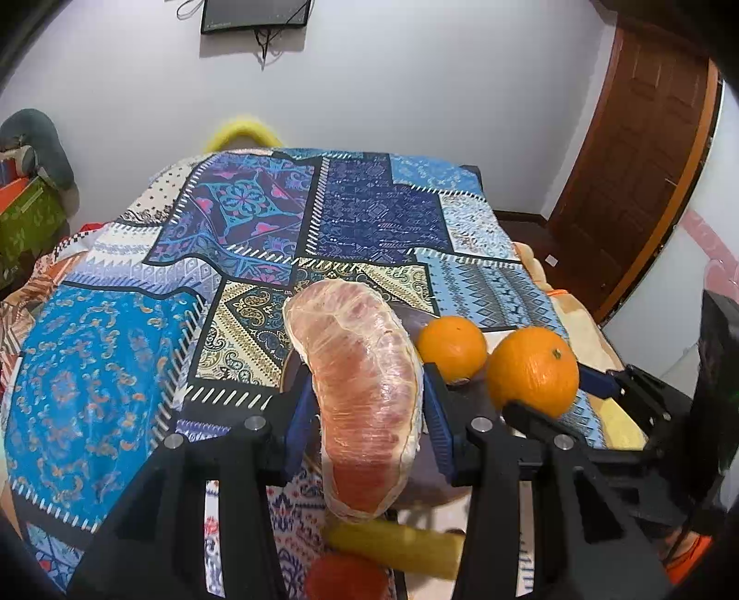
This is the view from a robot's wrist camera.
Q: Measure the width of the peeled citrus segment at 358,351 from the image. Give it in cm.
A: Approximately 3.9 centimetres.
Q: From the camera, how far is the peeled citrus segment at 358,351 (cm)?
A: Approximately 10.3 centimetres.
